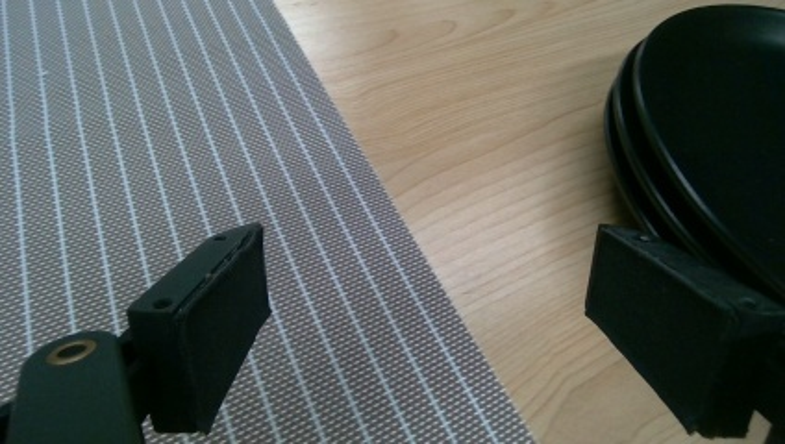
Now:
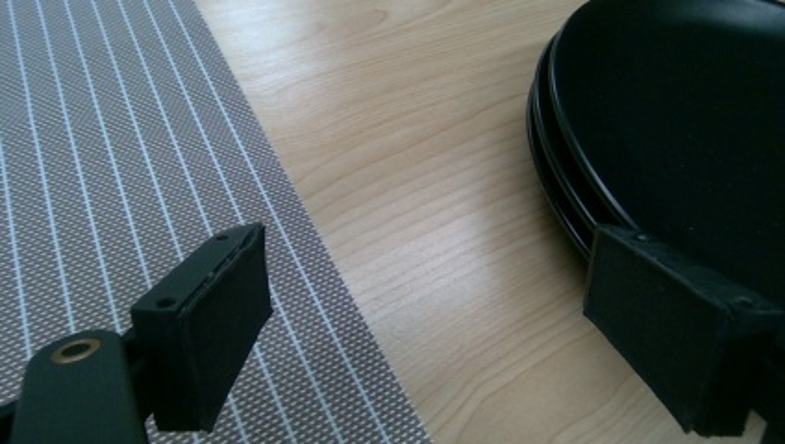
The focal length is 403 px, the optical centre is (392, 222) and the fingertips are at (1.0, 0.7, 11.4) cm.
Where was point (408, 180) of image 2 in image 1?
[488, 184]
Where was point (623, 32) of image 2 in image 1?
[694, 51]
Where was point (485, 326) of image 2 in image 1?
[569, 323]
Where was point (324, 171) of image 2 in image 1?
[410, 172]
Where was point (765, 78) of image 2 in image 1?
out of view
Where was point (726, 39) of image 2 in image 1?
out of view
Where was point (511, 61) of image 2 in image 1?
[576, 74]
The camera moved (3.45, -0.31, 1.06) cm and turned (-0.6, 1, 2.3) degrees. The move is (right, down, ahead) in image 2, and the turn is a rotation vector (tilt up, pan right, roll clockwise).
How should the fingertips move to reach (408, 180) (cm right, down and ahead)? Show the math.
Match in image 1: (488, 184)
Lens distortion: small
Without the rotation = (488, 184) rotated by (0.6, -1, -2.3) degrees = (479, 176)
Parallax in x = 479 - 408 = 71 px
Pixels from centre = 479 - 392 = 87 px
Depth = (focal length × move right - pixels from centre × move ahead) / parallax = (403 × 3.45 - 87 × 1.06) / 71 = (1390.35 - 92.22) / 71 = 1298.13 / 71 = 18.3 cm
Right of the camera = (x - centre x) × depth / focal length = (408 - 392) × 18.3 / 403 = 0.7 cm
Down from the camera = (y - centre y) × depth / focal length = (180 - 222) × 18.3 / 403 = -1.9 cm
Offset = (right, down, depth) - fingertips = (0.7, -1.9, 18.3) - (1.0, 0.7, 11.4) = (-0.3, -2.6, 6.9) cm
Would closing now pinch that exact spot? no
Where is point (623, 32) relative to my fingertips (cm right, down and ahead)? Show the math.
Match in image 1: (694, 51)
Lens distortion: small
Without the rotation = (694, 51) rotated by (0.6, -1, -2.3) degrees = (677, 36)
Parallax in x = 677 - 623 = 54 px
Pixels from centre = 677 - 392 = 285 px
Depth = (focal length × move right - pixels from centre × move ahead) / parallax = (403 × 3.45 - 285 × 1.06) / 54 = (1390.35 - 302.1) / 54 = 1088.25 / 54 = 20.2 cm
Right of the camera = (x - centre x) × depth / focal length = (623 - 392) × 20.2 / 403 = 11.6 cm
Down from the camera = (y - centre y) × depth / focal length = (32 - 222) × 20.2 / 403 = -9.5 cm
Offset = (right, down, depth) - fingertips = (11.6, -9.5, 20.2) - (1.0, 0.7, 11.4) = (10.6, -10.2, 8.8) cm
Would closing now pinch that exact spot? no
